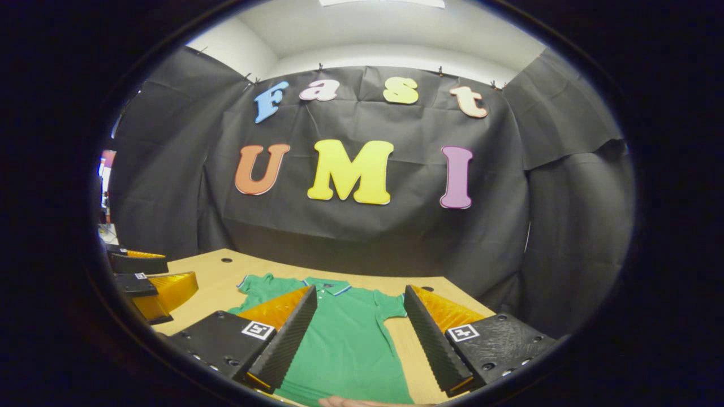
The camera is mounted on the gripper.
Question: Depth to the shirt located at (345, 339), please. A rough figure will do.
Answer: 30 centimeters

Question: Please report the distance between the lens and pixel (320, 82). A rough figure will do.
Answer: 82 centimeters

Question: For this image, determine the depth of pixel (332, 110). A rough figure will do.
Answer: 78 centimeters

Question: Depth reading at pixel (428, 129)? A rough figure will do.
Answer: 75 centimeters

Question: distance camera pixel (271, 226)
A rough figure will do.
Answer: 72 centimeters

Question: distance camera pixel (347, 316)
A rough figure will do.
Answer: 40 centimeters

Question: Estimate the camera's range to pixel (499, 303). A rough figure will do.
Answer: 57 centimeters

Question: What's the range from the camera to pixel (344, 195)? A rough figure will do.
Answer: 74 centimeters

